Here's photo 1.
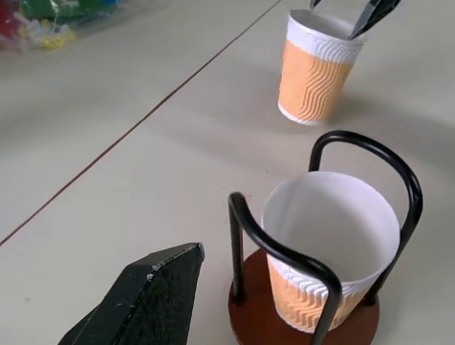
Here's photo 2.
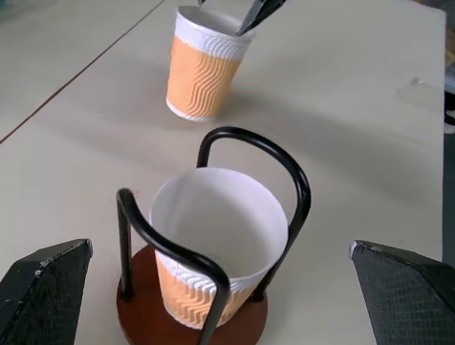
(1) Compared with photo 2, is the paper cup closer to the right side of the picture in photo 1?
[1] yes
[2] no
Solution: [1]
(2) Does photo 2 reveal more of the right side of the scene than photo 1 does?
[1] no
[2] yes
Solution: [2]
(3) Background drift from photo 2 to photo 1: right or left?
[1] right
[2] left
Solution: [1]
